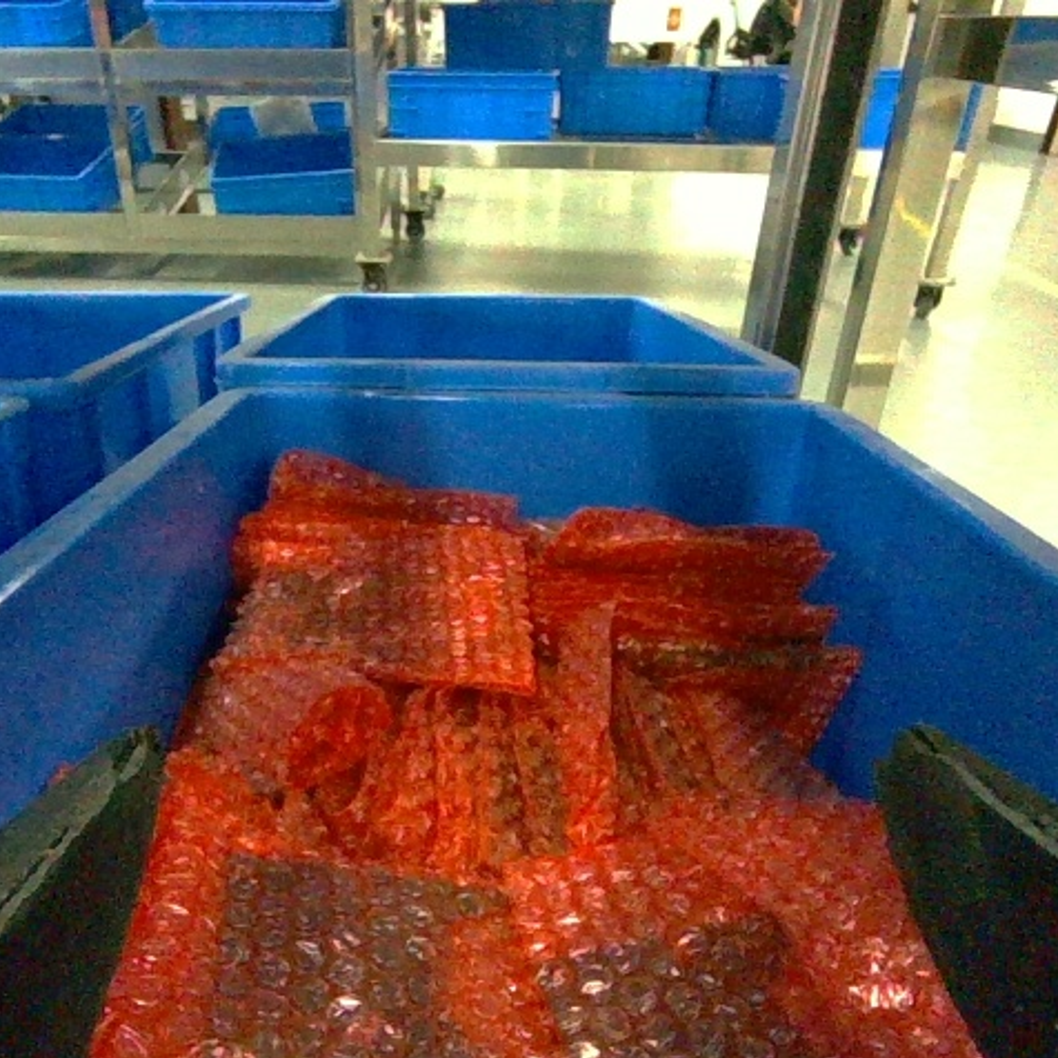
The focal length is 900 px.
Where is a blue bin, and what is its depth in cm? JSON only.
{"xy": [450, 334], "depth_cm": 94.6}
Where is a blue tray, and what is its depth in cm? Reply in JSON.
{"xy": [934, 565], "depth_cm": 36.3}
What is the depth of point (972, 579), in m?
0.34
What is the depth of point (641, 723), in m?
0.37
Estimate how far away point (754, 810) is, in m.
0.28
